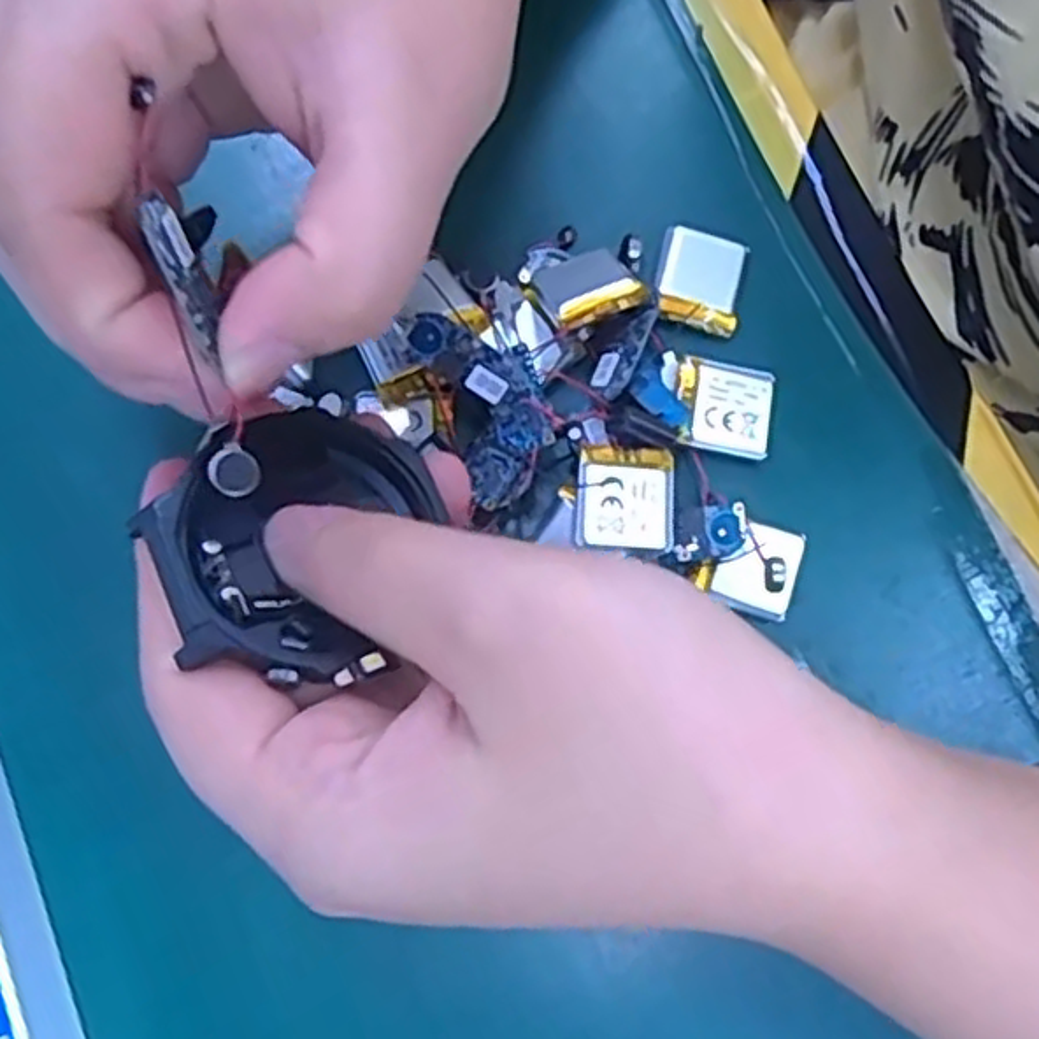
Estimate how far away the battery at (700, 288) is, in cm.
25.2
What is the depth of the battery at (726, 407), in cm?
24.5
